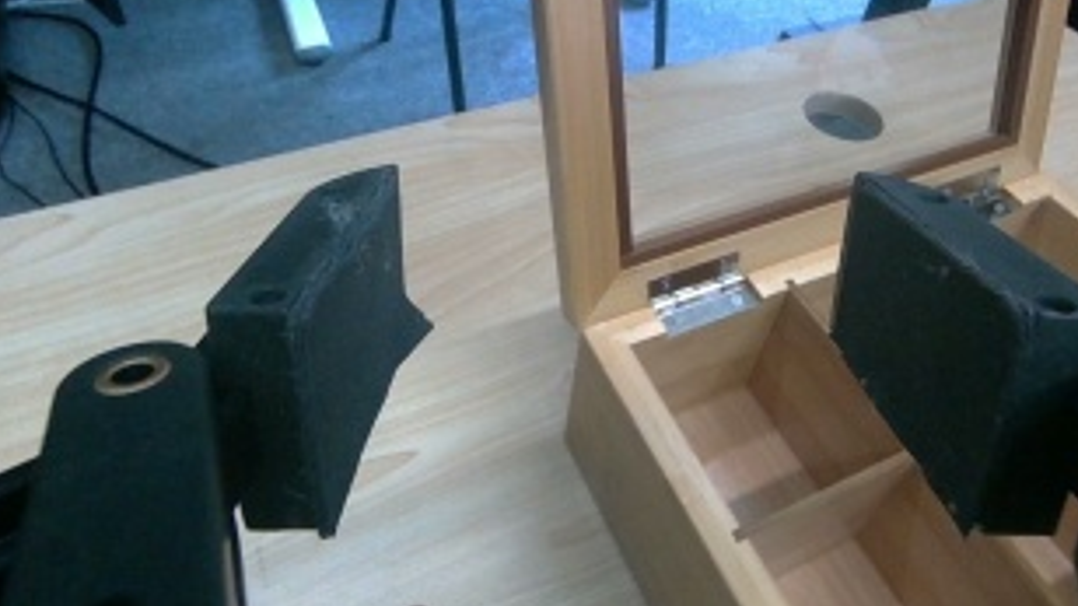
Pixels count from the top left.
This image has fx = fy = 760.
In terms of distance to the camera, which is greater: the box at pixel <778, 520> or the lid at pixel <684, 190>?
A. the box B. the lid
B. the lid
